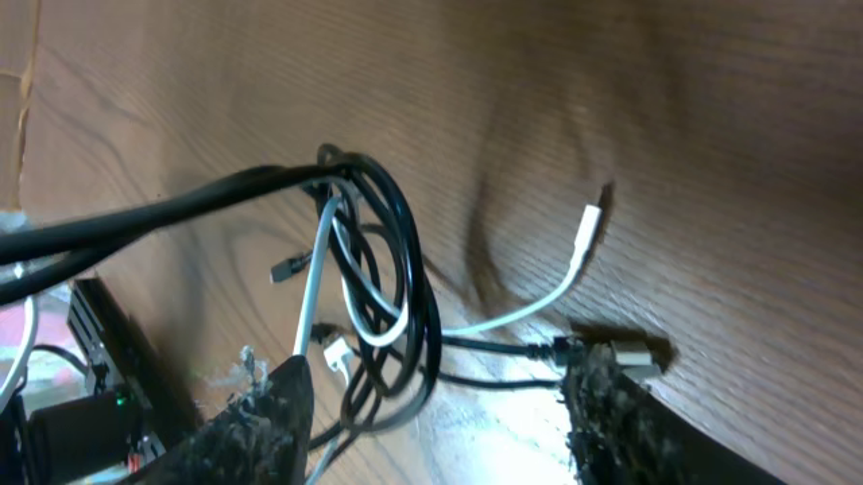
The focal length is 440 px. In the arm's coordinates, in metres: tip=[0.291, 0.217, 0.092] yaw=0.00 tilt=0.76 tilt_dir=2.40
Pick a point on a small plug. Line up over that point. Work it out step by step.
Small plug: pixel (294, 263)
Spot straight below the gripper: (571, 338)
Error right in the image ≈ -0.176 m
Error up in the image ≈ 0.030 m
Image right, in the arm's axes = (cos(yaw), sin(yaw)) = (cos(0.00), sin(0.00)) = (1.000, 0.000)
Image up, in the arm's axes = (-sin(yaw), cos(yaw)) = (0.000, 1.000)
Move = error right × image right + error up × image up = -0.176 × (1.000, 0.000) + 0.030 × (0.000, 1.000) = (-0.176, 0.030) m
Goal = tip + move = (0.291, 0.217) + (-0.176, 0.030) = (0.115, 0.247) m
Length of the move = √((-0.176)² + 0.030²) = 0.179 m
Lined up before the move (within 0.02 m)? 0.179 ≥ 0.02, so no
